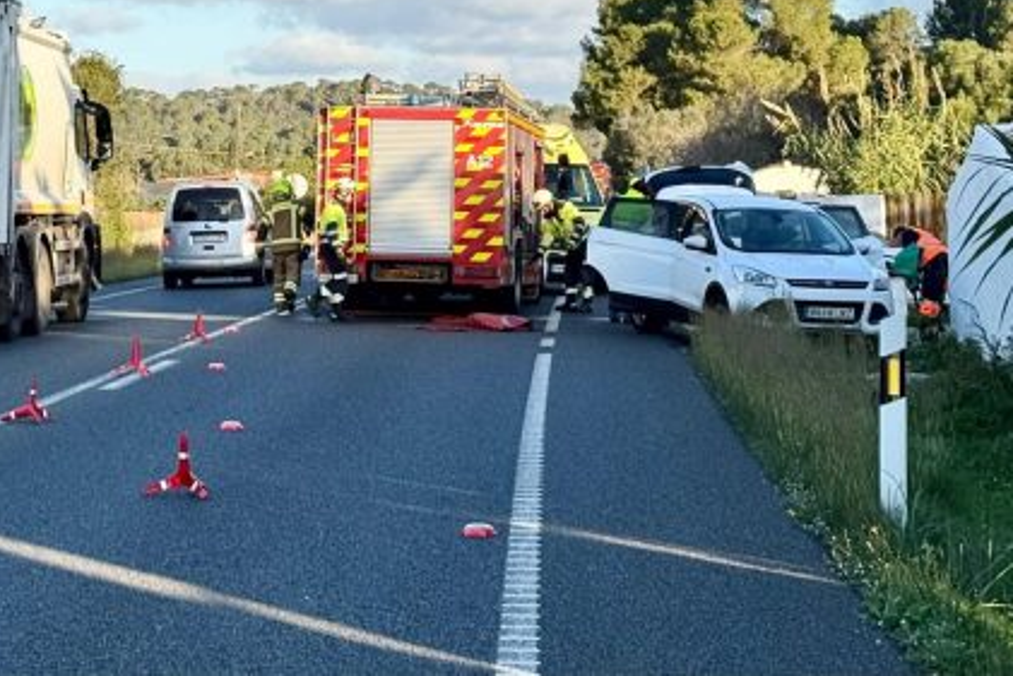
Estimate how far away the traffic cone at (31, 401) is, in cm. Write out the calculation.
Opposite edges: (0, 417), (49, 417)
Actual size: about 33.3 cm
Apparent size = 49 - 0 = 49 px
Focal length: about 1820 px
Distance from the camera = focal length * actual size / apparent size = 1820 * 33.3 / 49 = 1236.9 cm
